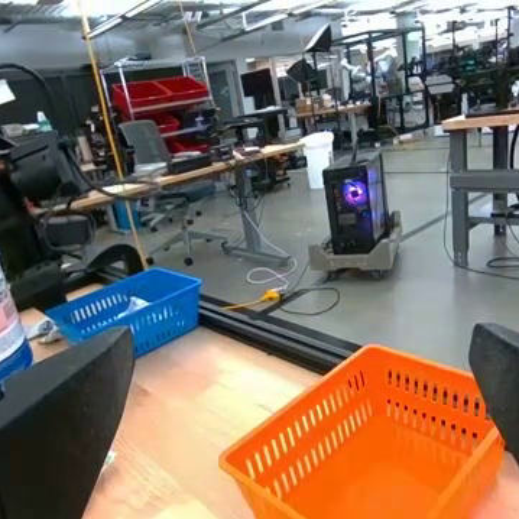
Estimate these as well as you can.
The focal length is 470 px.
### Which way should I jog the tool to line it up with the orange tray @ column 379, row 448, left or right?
From what I can see, right.

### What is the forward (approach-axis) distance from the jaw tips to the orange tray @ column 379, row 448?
Estimated 0.168 m.

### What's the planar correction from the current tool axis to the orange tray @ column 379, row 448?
It's 0.077 m right and 0.184 m down.

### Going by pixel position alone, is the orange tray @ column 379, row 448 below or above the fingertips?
The orange tray @ column 379, row 448 appears below the fingertips in the camera image.

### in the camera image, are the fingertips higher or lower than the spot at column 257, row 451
The fingertips are higher in the camera image.

